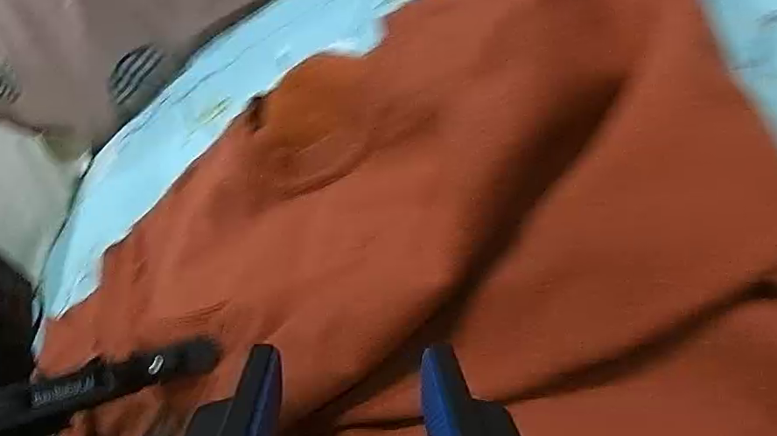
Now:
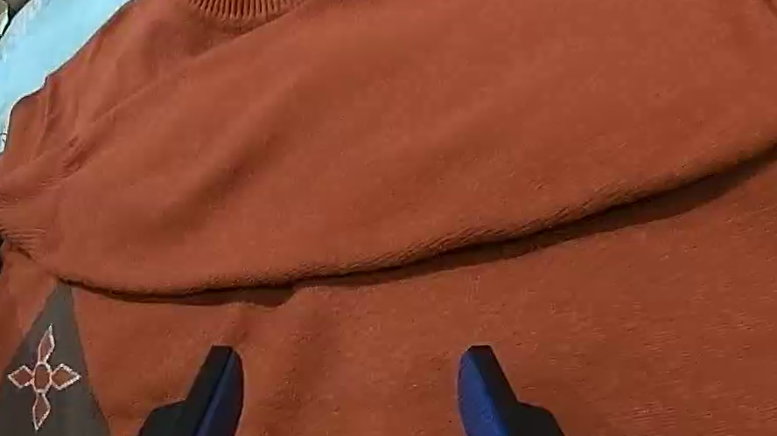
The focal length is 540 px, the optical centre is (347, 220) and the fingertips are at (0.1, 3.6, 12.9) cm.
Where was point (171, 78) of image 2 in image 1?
[235, 237]
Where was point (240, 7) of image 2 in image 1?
[288, 171]
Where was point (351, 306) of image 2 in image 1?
out of view
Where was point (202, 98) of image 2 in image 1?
[262, 254]
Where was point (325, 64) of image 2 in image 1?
[357, 226]
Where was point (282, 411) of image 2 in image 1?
out of view
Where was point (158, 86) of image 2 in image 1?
[226, 244]
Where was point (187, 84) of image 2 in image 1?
[249, 242]
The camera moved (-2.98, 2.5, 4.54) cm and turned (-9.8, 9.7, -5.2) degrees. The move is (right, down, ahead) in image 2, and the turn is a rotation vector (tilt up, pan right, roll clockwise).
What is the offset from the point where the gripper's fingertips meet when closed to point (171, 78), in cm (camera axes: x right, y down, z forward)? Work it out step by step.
Same point in image 1: (235, 237)
Lens distortion: too large to triangulate
Depth by eye ≈ 30.3 cm
Right of the camera ≈ -10.6 cm
Down from the camera ≈ -8.5 cm
From the fingertips = (right, down, depth) − fingertips = (-10.6, -8.5, 30.3) − (0.1, 3.6, 12.9) = (-10.7, -12.1, 17.4) cm
Between the fingers? no
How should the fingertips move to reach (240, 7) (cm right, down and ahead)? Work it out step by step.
Same point in image 1: (288, 171)
Lens distortion: too large to triangulate
Depth by eye ≈ 28.9 cm
Right of the camera ≈ -6.2 cm
Down from the camera ≈ -12.3 cm
From the fingertips = (right, down, depth) − fingertips = (-6.2, -12.3, 28.9) − (0.1, 3.6, 12.9) = (-6.3, -15.9, 16.0) cm
Between the fingers? no
